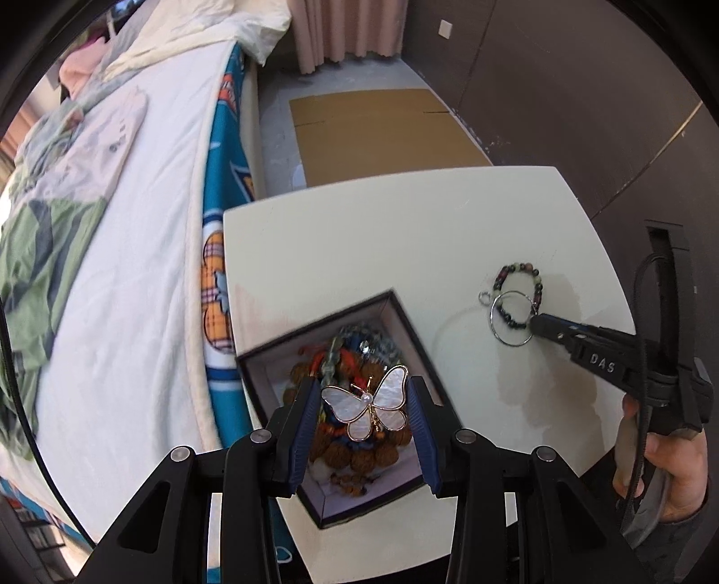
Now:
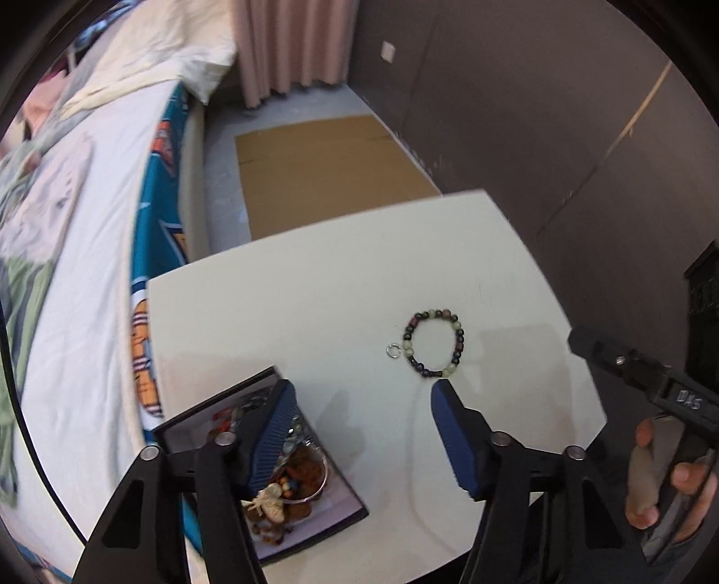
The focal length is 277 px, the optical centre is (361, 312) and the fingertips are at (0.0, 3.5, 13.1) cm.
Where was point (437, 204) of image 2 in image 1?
[510, 171]
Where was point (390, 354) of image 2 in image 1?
[483, 301]
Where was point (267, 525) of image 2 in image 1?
[349, 474]
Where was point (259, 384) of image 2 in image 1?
[361, 314]
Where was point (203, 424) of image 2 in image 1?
[285, 358]
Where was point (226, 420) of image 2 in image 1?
[317, 353]
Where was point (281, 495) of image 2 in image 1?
[371, 437]
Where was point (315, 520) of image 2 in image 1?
[399, 469]
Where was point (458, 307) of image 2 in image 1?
[537, 263]
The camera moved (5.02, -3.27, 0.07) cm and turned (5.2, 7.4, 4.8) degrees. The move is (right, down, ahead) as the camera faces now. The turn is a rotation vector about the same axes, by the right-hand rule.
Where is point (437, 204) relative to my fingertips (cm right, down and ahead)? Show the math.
In image 1: (510, 171)
Lens distortion: too large to triangulate
Depth by eye ≈ 31.6 cm
Right of the camera ≈ 9.5 cm
Down from the camera ≈ -13.3 cm
Offset = (right, down, depth) - fingertips = (9.5, -13.3, 31.6) - (0.0, 3.5, 13.1) = (9.5, -16.8, 18.5) cm
Is that point where the fingertips would close? no
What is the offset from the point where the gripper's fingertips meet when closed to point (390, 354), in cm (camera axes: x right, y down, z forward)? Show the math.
In image 1: (483, 301)
Lens distortion: too large to triangulate
Depth by eye ≈ 23.9 cm
Right of the camera = (x - centre x) · depth / focal length = (390 - 361) · 23.9 / 277 = 2.5 cm
Down from the camera = (y - centre y) · depth / focal length = (354 - 312) · 23.9 / 277 = 3.6 cm
Offset = (right, down, depth) - fingertips = (2.5, 3.6, 23.9) - (0.0, 3.5, 13.1) = (2.5, 0.1, 10.8) cm
Is that point where the fingertips would close? no
